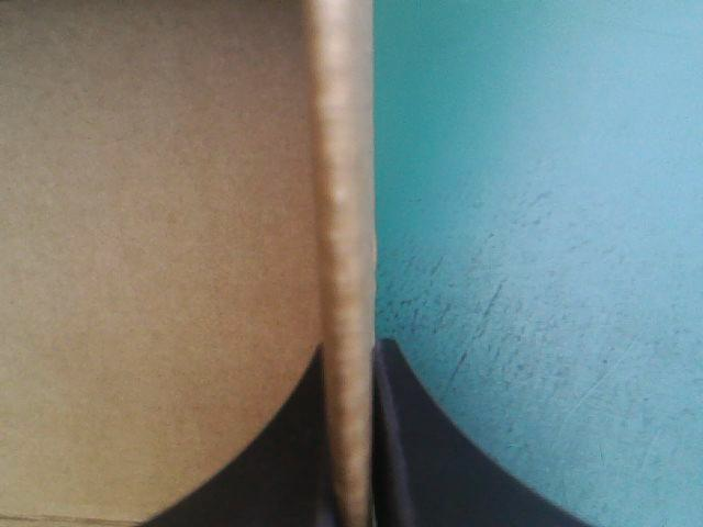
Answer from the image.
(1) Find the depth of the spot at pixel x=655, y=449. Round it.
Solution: Roughly 13 in.
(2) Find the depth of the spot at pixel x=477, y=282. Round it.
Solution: Roughly 15 in.
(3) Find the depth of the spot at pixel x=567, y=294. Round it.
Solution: Roughly 15 in.
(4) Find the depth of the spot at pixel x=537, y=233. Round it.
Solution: Roughly 16 in.
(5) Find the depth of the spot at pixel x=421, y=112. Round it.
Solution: Roughly 18 in.
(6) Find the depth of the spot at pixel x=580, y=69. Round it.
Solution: Roughly 17 in.
